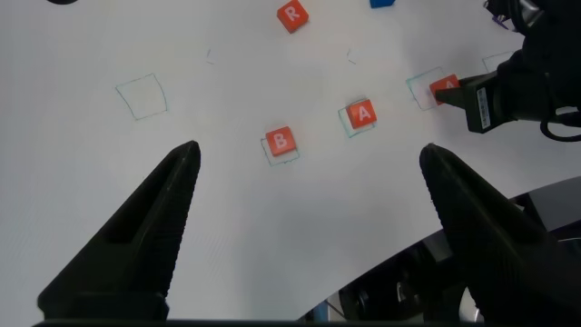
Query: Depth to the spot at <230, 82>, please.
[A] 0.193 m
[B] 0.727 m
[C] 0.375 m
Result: [C] 0.375 m
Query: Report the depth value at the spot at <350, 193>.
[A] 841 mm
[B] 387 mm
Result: [B] 387 mm
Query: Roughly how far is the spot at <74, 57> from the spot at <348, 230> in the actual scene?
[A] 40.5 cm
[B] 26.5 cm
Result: [A] 40.5 cm
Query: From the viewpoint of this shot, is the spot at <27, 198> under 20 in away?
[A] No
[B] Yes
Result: [B] Yes
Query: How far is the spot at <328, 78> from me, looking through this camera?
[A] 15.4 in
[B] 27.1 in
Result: [A] 15.4 in
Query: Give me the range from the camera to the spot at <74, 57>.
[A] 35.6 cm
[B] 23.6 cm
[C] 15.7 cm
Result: [A] 35.6 cm
